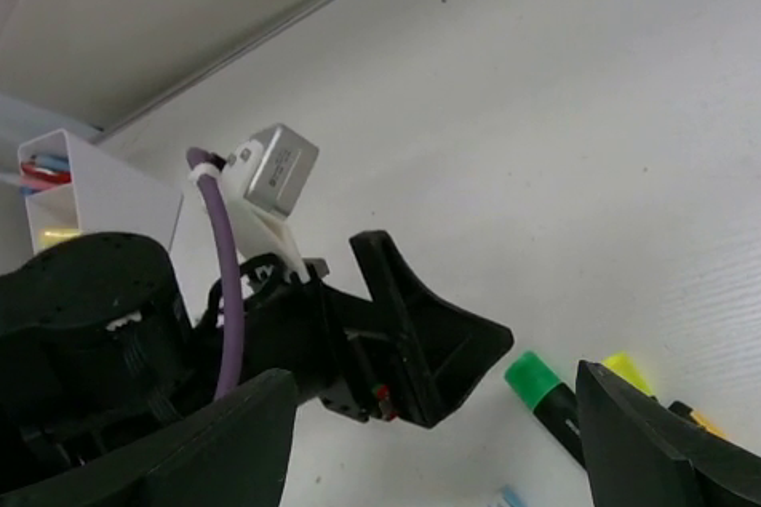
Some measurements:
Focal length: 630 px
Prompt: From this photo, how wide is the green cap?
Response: About 2.5 centimeters, judging by the image.

